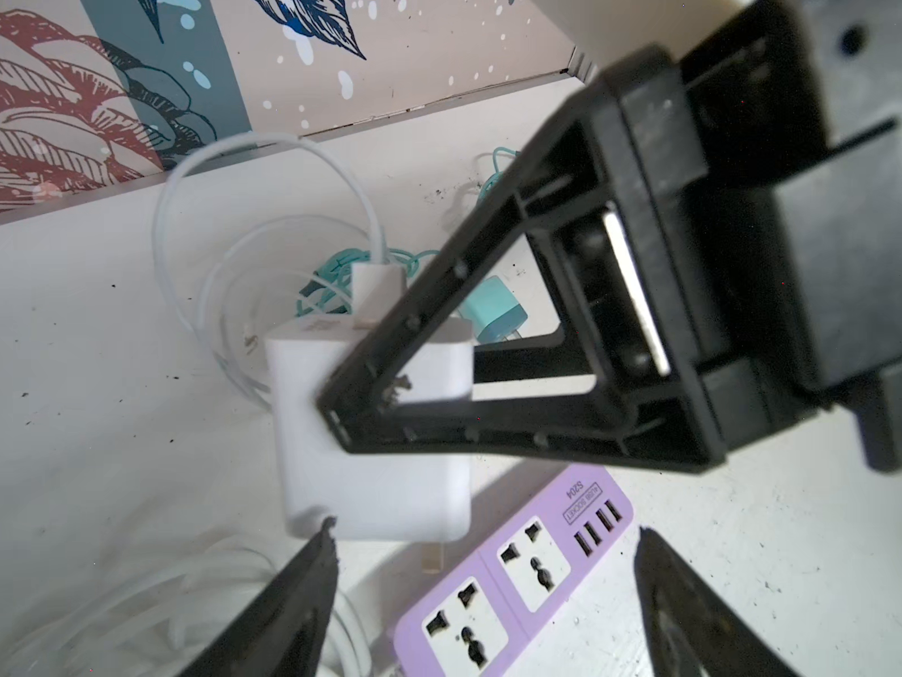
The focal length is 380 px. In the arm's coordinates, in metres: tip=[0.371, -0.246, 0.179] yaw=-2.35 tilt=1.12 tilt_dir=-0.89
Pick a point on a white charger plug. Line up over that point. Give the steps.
White charger plug: at (392, 496)
Going straight down, the gripper lands at: (425, 589)
Gap right in the picture ≈ -0.023 m
Gap up in the picture ≈ 0.009 m
Picture right, in the arm's axes = (cos(yaw), sin(yaw)) = (cos(-2.35), sin(-2.35)) = (-0.703, -0.711)
Picture up, in the arm's axes = (-sin(yaw), cos(yaw)) = (0.711, -0.703)
Move = gap right × picture right + gap up × picture up = -0.023 × (-0.703, -0.711) + 0.009 × (0.711, -0.703) = (0.023, 0.010) m
New position = tip + move = (0.371, -0.246) + (0.023, 0.010) = (0.394, -0.236) m
Length of the move = √(0.023² + 0.010²) = 0.025 m
Lined up before moving (within 0.02 m)? 0.025 ≥ 0.02, so no
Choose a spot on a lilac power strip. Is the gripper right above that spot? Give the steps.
Lilac power strip: at (475, 621)
Going straight down, the gripper lands at: (425, 589)
Gap right in the picture ≈ 0.027 m
Gap up in the picture ≈ -0.013 m
Picture right, in the arm's axes = (cos(yaw), sin(yaw)) = (cos(-2.35), sin(-2.35)) = (-0.703, -0.711)
Picture up, in the arm's axes = (-sin(yaw), cos(yaw)) = (0.711, -0.703)
Move = gap right × picture right + gap up × picture up = 0.027 × (-0.703, -0.711) + (-0.013) × (0.711, -0.703) = (-0.028, -0.010) m
New position = tip + move = (0.371, -0.246) + (-0.028, -0.010) = (0.343, -0.256) m
Length of the move = √((-0.028)² + (-0.010)²) = 0.030 m
Lined up (within 0.02 m)? 0.030 ≥ 0.02, so no
